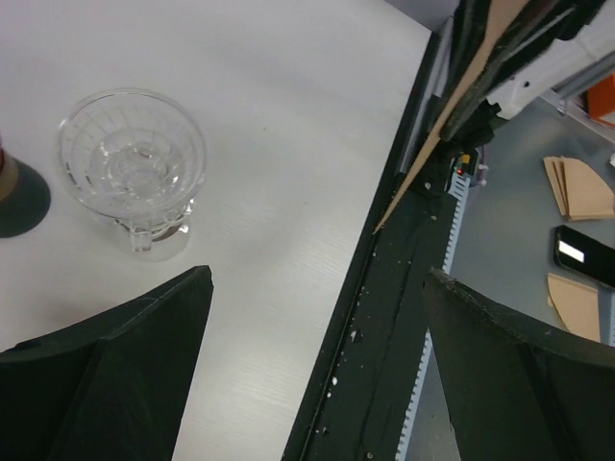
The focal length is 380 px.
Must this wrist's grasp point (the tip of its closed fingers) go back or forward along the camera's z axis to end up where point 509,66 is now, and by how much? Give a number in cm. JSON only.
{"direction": "forward", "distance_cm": 3.3}

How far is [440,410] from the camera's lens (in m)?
0.52

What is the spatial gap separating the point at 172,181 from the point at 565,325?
2.165 ft

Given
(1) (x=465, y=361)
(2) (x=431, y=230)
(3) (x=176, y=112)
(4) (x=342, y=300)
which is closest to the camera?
(1) (x=465, y=361)

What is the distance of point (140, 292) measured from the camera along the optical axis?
1.452 feet

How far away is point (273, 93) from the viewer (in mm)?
576

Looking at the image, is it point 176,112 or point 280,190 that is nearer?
point 176,112

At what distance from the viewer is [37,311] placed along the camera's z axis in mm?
404

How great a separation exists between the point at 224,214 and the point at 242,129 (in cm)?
13.4

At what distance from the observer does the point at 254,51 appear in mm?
586

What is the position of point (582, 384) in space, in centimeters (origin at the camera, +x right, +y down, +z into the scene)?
(4.3, 2.4, 5.9)

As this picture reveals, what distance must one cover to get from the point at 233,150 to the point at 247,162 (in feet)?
0.09

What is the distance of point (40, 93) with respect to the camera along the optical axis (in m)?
0.47

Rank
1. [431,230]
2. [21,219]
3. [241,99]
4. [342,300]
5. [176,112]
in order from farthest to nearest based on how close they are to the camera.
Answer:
[431,230], [241,99], [342,300], [21,219], [176,112]

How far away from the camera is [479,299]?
0.358 feet

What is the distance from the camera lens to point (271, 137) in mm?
554

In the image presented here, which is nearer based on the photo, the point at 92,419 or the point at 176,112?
the point at 92,419

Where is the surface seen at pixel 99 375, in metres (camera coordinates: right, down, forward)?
(-0.043, 0.029, 0.075)

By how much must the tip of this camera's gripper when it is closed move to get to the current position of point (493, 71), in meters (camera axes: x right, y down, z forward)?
(0.077, -0.087, 0.010)

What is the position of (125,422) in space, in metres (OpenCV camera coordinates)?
(-0.043, 0.044, 0.085)

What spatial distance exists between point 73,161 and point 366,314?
0.39 metres

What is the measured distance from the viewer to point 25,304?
40.2cm

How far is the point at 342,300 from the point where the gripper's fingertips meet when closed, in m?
0.38

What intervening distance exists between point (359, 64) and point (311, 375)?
50.9 cm

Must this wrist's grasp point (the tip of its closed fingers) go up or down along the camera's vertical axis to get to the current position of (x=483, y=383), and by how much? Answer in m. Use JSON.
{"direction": "down", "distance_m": 0.019}

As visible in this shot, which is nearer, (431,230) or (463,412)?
(463,412)

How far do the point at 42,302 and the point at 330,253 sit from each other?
349 millimetres
